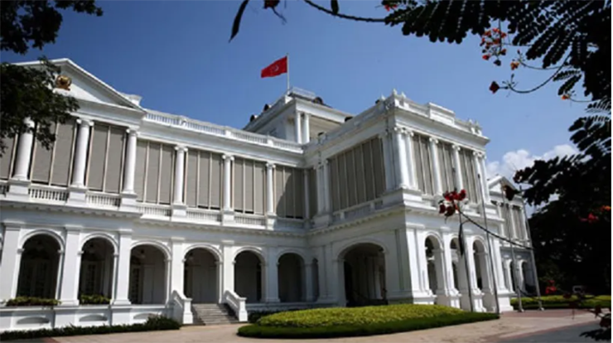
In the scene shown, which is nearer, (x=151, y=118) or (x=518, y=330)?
(x=518, y=330)

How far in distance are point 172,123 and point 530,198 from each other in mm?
26356

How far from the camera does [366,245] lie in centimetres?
2838

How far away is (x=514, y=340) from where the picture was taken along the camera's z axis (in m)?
12.6

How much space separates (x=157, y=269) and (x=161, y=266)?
249 mm

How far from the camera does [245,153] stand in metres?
28.9

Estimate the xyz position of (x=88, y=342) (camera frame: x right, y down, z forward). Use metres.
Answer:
(-7.71, 6.04, 16.12)

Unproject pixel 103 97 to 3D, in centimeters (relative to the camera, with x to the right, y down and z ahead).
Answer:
(-1060, -386, 2378)

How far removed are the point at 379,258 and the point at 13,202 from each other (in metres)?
22.3

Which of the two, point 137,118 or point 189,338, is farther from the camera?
point 137,118

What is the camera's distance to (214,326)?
22188 mm

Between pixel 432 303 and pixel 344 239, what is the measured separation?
20.5 feet

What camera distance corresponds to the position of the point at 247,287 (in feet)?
94.8

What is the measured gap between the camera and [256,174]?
29078mm

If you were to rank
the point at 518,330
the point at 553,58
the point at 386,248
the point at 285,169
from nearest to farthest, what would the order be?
the point at 553,58, the point at 518,330, the point at 386,248, the point at 285,169

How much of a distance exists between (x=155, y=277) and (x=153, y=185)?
5.14m

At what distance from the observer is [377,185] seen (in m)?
25.8

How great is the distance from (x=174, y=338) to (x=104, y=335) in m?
4.52

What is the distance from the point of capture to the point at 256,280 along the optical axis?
29.3 m

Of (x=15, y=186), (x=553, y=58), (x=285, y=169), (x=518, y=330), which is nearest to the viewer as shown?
(x=553, y=58)

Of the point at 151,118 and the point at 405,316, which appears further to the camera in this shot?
the point at 151,118

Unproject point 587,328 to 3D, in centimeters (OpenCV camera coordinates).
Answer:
(899, 502, 1459)

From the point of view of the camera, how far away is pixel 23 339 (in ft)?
57.1
